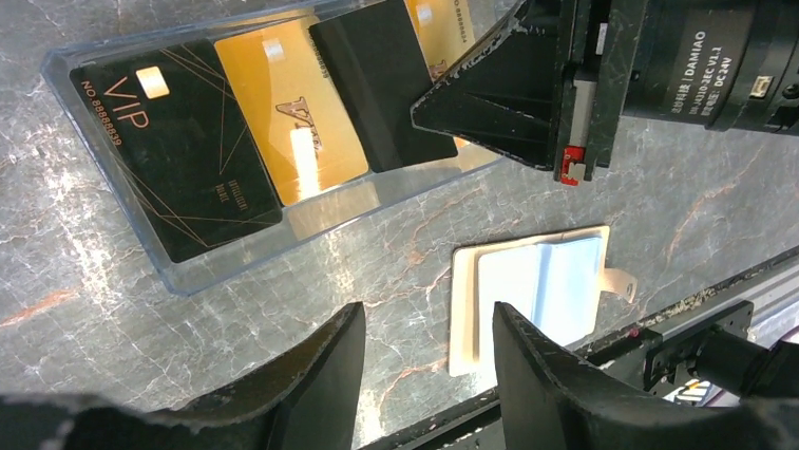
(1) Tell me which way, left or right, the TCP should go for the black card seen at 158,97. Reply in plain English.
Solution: The black card seen at 158,97 lies to the gripper's left.
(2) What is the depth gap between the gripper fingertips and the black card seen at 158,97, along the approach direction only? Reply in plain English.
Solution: The along-axis distance from the fingertips to the black card seen at 158,97 works out to 0.089 m.
